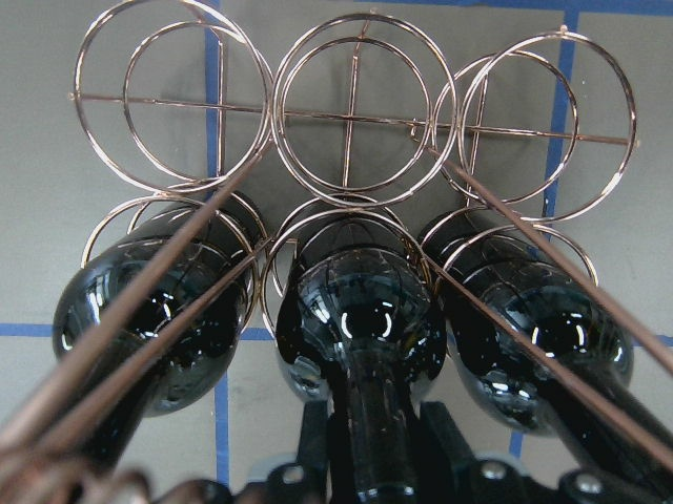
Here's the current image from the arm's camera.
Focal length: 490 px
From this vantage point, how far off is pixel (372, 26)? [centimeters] Approximately 31.6 cm.
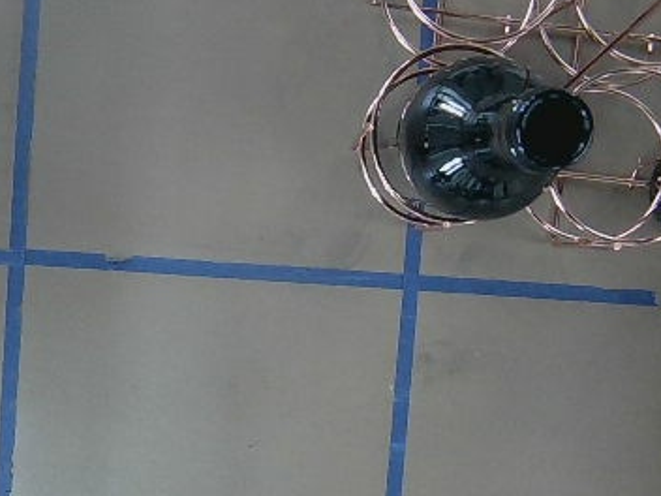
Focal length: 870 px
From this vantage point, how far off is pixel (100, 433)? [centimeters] Approximately 53.3 cm.
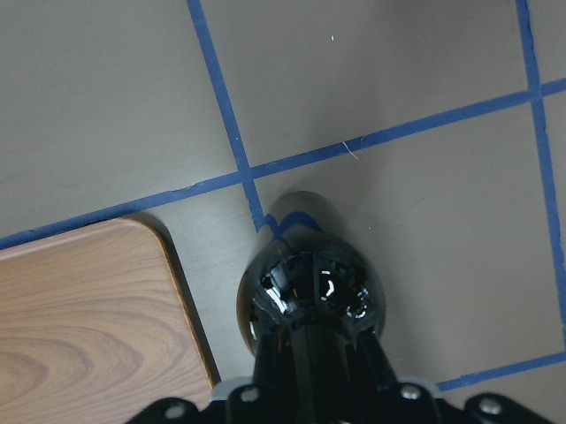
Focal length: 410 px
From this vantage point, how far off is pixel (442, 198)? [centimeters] Approximately 36.0 cm.
